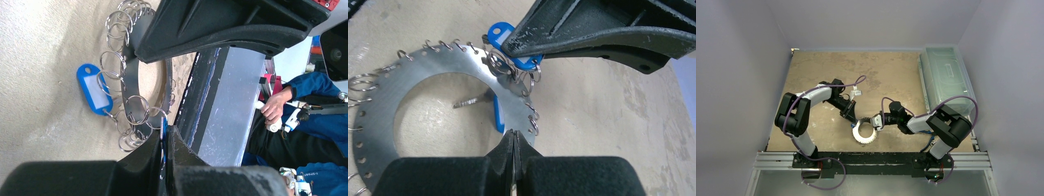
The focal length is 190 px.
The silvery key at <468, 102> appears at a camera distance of 195 mm.
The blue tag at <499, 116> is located 47 mm from the end effector's fingertips.
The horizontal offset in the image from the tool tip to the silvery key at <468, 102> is 47 mm left.
